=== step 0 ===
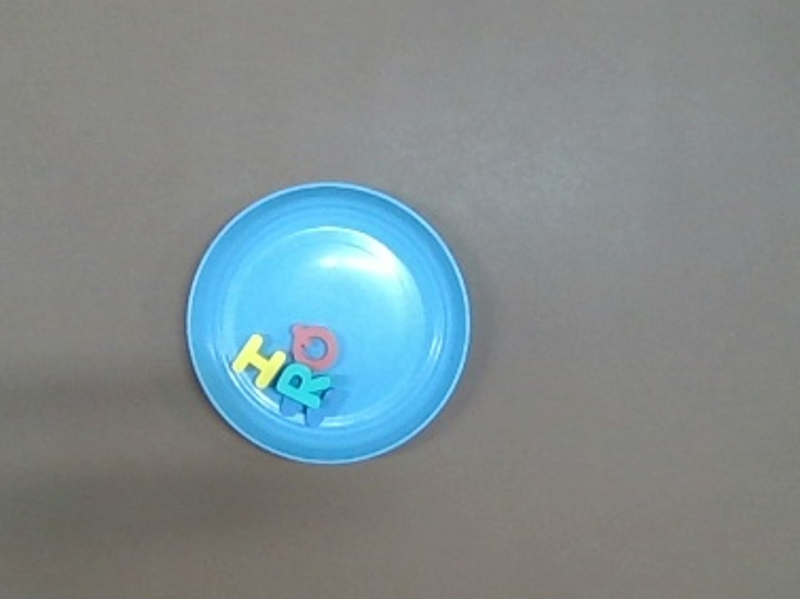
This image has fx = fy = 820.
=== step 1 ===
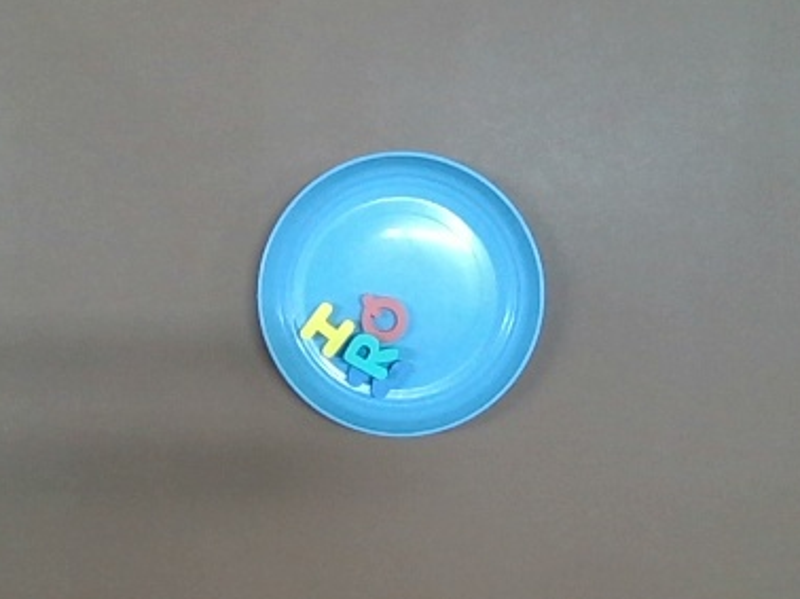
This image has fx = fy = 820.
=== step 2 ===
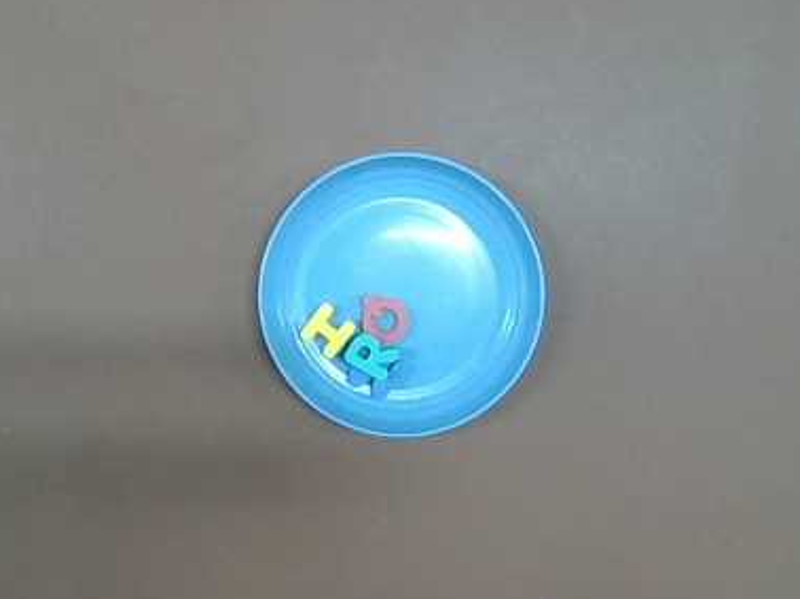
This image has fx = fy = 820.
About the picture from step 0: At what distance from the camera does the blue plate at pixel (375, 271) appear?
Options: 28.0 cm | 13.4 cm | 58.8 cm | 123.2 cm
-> 58.8 cm
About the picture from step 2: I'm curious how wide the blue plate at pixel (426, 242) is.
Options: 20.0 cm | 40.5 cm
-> 20.0 cm
